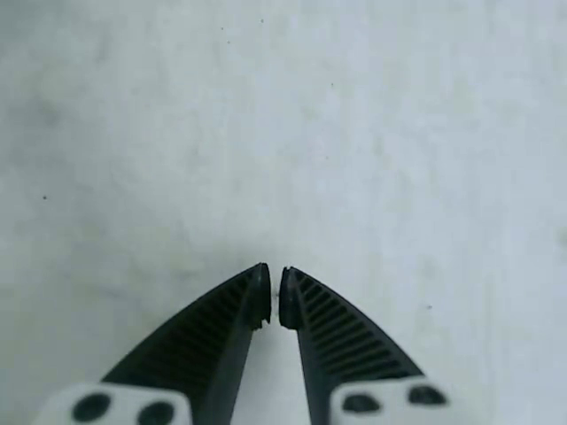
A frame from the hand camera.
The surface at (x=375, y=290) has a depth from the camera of 169 mm.
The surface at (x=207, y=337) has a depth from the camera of 96 mm.
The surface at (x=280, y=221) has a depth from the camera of 165 mm.
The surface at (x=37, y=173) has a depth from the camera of 160 mm.
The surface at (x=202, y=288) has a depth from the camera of 160 mm.
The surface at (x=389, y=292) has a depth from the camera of 169 mm.
